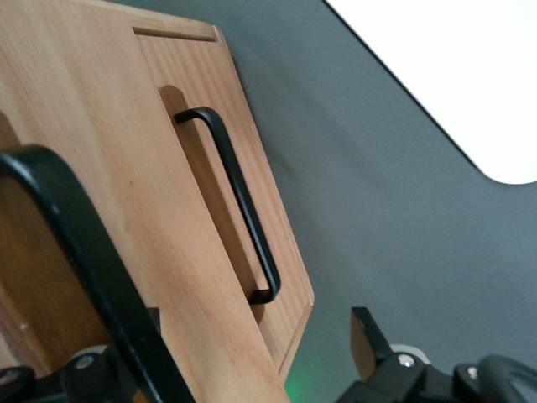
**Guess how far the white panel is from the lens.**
267 mm

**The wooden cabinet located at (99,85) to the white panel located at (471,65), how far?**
280 mm

